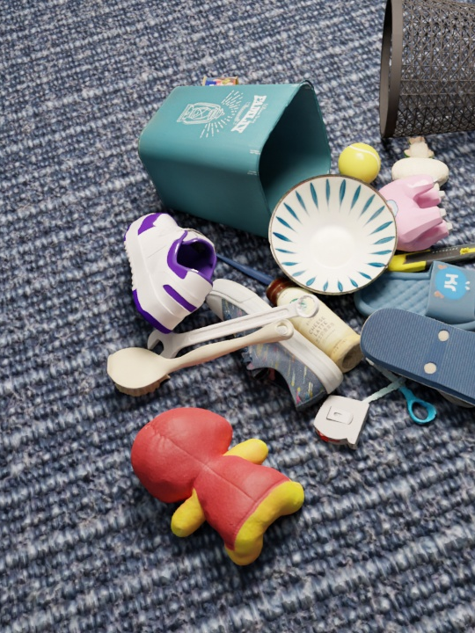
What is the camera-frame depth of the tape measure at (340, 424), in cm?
102.0
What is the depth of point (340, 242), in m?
1.10
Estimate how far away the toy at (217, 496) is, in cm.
95.9
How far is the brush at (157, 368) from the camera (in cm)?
103.5
